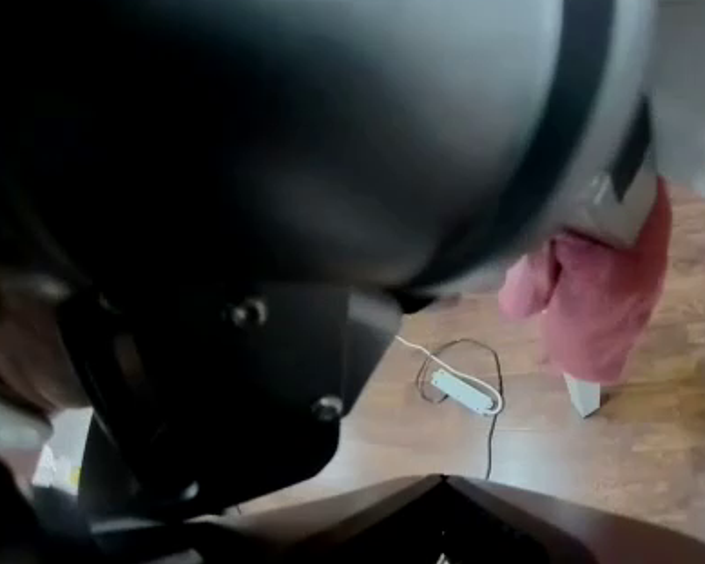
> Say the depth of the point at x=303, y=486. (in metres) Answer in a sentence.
In camera coordinates, the point at x=303, y=486 has a depth of 0.976 m.
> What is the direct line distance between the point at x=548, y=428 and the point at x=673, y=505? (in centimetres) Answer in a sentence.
Taking depth into account, the point at x=548, y=428 and the point at x=673, y=505 are 35.1 cm apart.
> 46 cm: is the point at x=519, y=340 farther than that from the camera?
Yes
